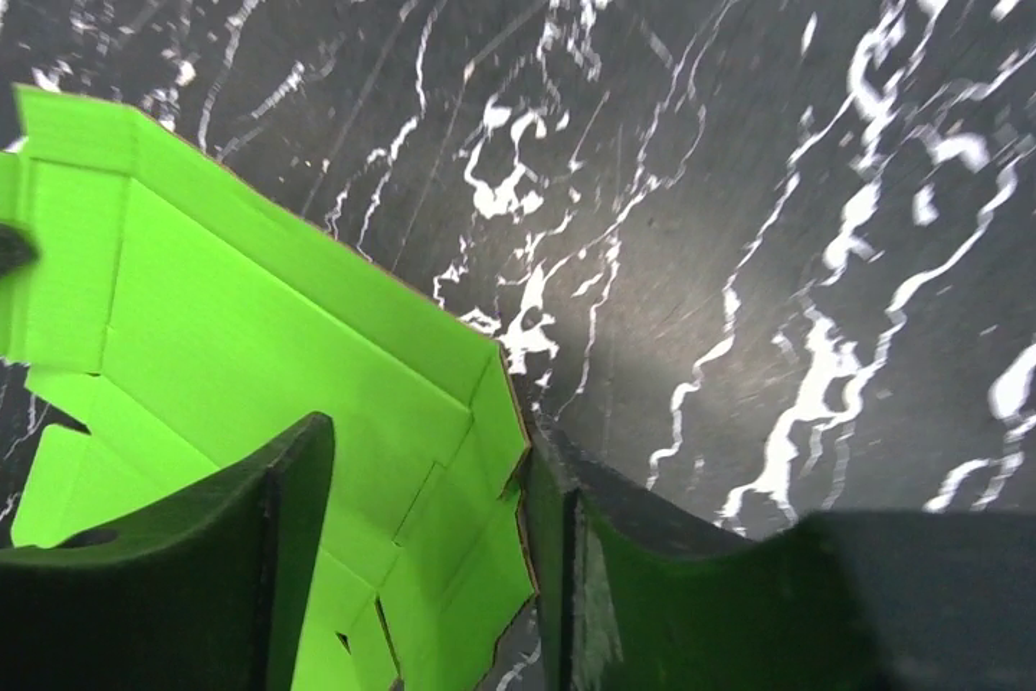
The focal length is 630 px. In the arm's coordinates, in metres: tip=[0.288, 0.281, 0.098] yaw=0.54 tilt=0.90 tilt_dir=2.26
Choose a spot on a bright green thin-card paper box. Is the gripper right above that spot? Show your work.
Bright green thin-card paper box: pixel (197, 323)
Going straight down, the gripper lands at: (440, 417)
Offset right in the picture ~ -0.080 m
Offset up in the picture ~ 0.028 m
Picture right, in the arm's axes = (cos(yaw), sin(yaw)) = (cos(0.54), sin(0.54)) = (0.858, 0.514)
Picture up, in the arm's axes = (-sin(yaw), cos(yaw)) = (-0.514, 0.858)
Move = offset right * picture right + offset up * picture up = -0.080 * (0.858, 0.514) + 0.028 * (-0.514, 0.858) = (-0.083, -0.017) m
Goal = tip + move = (0.288, 0.281) + (-0.083, -0.017) = (0.205, 0.264) m
Distance to move = sqrt((-0.083)**2 + (-0.017)**2) = 0.085 m
Lined up (within 0.02 m)? 0.085 >= 0.02, so no
